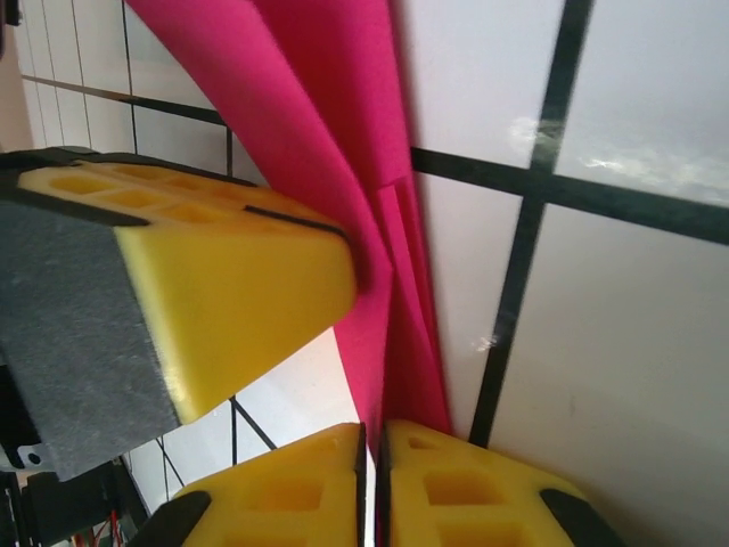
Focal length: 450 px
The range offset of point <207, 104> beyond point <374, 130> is 61 millimetres.
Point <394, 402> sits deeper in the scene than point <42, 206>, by 24 millimetres.
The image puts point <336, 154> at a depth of 84 millimetres.
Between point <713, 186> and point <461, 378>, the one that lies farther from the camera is point <461, 378>.
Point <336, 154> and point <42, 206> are 48 millimetres apart.
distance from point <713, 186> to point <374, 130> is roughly 50 millimetres
